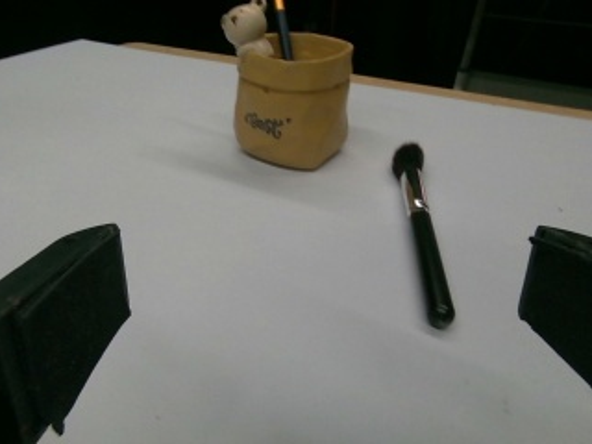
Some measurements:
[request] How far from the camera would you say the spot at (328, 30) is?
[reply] 196.0 cm.
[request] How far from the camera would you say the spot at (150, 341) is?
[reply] 17.1 cm.
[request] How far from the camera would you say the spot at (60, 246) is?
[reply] 7.4 cm.
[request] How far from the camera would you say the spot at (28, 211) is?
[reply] 25.0 cm.
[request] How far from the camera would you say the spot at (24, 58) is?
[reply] 52.5 cm.
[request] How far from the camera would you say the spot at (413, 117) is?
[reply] 37.3 cm.
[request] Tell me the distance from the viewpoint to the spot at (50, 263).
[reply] 6.7 cm.
